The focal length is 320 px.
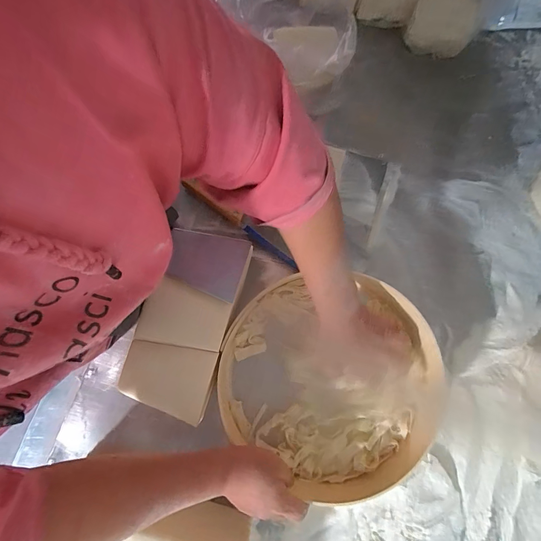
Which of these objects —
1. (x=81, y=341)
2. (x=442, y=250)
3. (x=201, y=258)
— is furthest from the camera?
(x=442, y=250)

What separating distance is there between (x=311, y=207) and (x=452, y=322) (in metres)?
0.39

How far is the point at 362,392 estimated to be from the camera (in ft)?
1.53

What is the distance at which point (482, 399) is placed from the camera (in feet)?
1.68

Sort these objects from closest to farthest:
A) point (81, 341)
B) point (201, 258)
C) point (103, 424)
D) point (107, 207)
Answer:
point (107, 207) < point (81, 341) < point (201, 258) < point (103, 424)

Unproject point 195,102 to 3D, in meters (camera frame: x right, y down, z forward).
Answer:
(-0.042, -0.094, 0.181)

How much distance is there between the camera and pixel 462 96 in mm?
631

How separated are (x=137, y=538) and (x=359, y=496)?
0.27 meters

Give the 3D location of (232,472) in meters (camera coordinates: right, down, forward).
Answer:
(-0.041, 0.222, 0.353)

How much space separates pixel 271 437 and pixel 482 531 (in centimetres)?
35.9

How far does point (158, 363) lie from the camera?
0.40 meters

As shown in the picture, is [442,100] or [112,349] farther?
[442,100]

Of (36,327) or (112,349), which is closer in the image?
(36,327)

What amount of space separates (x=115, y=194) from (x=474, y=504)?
64.8 cm

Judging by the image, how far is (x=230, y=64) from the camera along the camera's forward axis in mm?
191

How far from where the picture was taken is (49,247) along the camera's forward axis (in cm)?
16.8

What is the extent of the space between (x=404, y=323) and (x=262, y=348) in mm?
209

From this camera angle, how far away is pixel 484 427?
19.63 inches

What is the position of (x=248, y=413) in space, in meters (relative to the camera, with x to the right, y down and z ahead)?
(-0.032, 0.206, 0.466)

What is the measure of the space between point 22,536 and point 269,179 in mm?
345

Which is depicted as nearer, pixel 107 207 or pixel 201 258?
pixel 107 207

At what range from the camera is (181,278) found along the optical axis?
41.5 centimetres

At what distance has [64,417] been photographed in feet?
1.57
